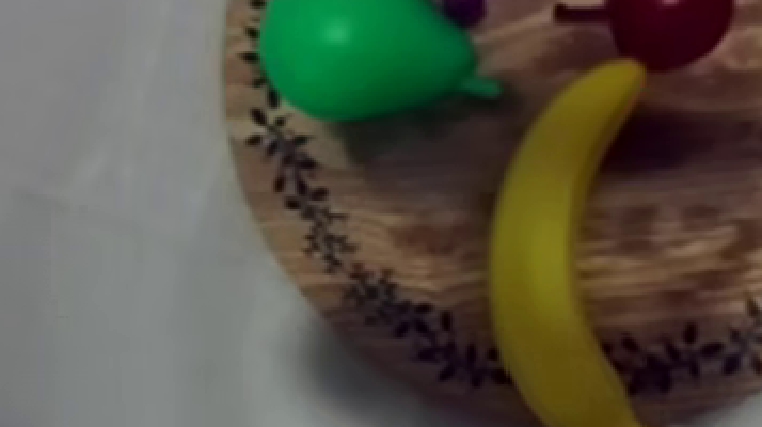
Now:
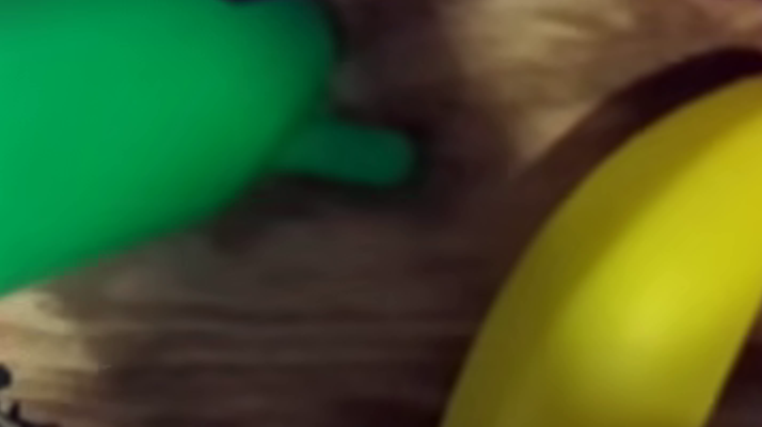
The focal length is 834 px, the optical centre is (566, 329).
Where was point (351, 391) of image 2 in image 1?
[479, 188]
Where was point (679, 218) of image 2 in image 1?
[584, 78]
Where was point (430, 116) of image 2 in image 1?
[508, 80]
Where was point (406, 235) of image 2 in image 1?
[501, 123]
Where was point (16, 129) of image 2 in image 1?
[391, 42]
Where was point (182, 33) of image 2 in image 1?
[435, 28]
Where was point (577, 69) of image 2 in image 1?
[557, 59]
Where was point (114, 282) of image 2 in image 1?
[383, 150]
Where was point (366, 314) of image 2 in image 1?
[486, 155]
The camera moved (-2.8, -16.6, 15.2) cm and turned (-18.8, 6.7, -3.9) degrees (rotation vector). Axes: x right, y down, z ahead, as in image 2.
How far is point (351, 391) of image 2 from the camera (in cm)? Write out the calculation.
Match in image 1: (479, 188)
Lens distortion: small
Without the rotation = (479, 188) rotated by (18.8, -6.7, 3.9) degrees = (382, -139)
Shift in y = -139 − 391 = -530 px
Pixels from centre = -139 − 329 = -468 px
Depth = (focal length × move down − pixels from centre × move ahead) ÷ shift = (834 × (-16.6) − (-468) × 15.2) ÷ (-530) = (-13844.4 − (-7113.6)) ÷ (-530) = -6730.8 ÷ (-530) = 12.7 cm
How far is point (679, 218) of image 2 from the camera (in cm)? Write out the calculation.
Match in image 1: (584, 78)
Lens distortion: too large to triangulate
Estimated depth ≈ 9.1 cm
